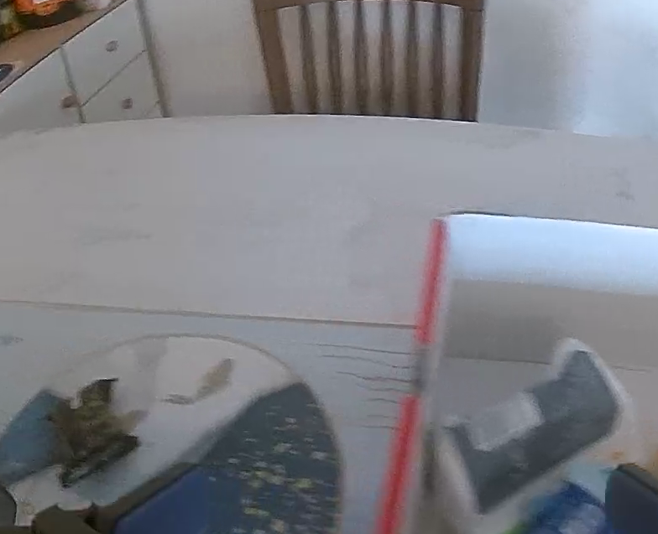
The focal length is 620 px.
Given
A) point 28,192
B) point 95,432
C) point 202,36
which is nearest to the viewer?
point 95,432

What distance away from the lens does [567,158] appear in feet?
1.843

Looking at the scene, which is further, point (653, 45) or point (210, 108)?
point (210, 108)

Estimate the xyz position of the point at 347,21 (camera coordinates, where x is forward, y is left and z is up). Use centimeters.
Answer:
(122.1, -2.8, 50.7)

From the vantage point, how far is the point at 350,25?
122.6 centimetres

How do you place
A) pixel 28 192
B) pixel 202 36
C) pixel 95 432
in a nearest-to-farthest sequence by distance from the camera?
pixel 95 432, pixel 28 192, pixel 202 36

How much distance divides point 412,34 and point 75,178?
2.606 ft

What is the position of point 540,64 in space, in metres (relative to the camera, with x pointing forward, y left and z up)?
(1.196, -0.423, 0.426)

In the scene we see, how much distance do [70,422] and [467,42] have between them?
40.17 inches

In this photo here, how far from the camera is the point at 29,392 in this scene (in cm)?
41.8

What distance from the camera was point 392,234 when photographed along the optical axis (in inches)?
19.71

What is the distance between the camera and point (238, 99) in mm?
1408

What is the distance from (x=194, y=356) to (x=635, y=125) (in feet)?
3.782

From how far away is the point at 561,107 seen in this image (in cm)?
124.1

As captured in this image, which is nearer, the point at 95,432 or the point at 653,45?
the point at 95,432

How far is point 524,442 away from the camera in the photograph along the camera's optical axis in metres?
0.272

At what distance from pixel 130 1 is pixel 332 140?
0.874 metres

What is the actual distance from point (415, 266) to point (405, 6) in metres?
0.879

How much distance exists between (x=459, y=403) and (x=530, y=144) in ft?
1.076

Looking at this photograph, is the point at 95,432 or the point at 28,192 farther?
the point at 28,192

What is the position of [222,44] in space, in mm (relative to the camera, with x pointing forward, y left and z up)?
(1325, 245, 496)

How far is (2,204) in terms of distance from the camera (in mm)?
635

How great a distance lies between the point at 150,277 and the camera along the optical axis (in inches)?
19.61
